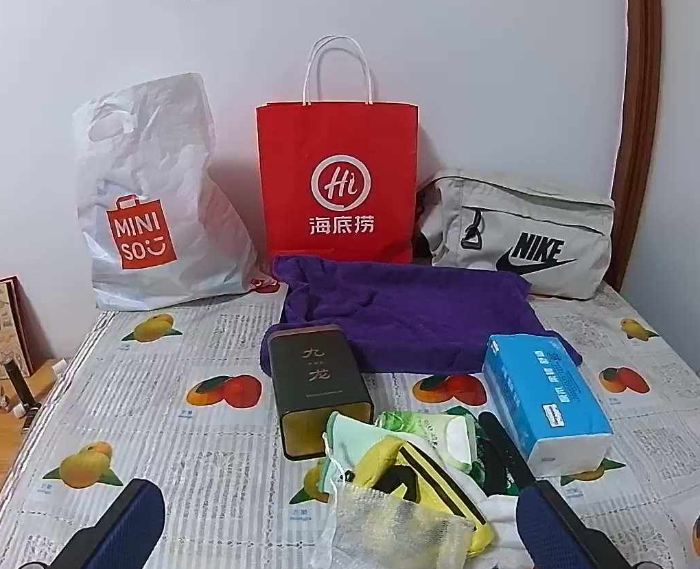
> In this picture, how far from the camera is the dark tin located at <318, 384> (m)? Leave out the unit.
0.356
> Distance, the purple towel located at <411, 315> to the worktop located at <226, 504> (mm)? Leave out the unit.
355
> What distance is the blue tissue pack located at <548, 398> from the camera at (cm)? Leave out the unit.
35.1
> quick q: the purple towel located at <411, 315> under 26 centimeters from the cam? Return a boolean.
false
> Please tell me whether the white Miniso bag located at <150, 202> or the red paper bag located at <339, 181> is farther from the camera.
red paper bag
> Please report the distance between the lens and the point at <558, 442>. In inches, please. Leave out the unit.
12.3
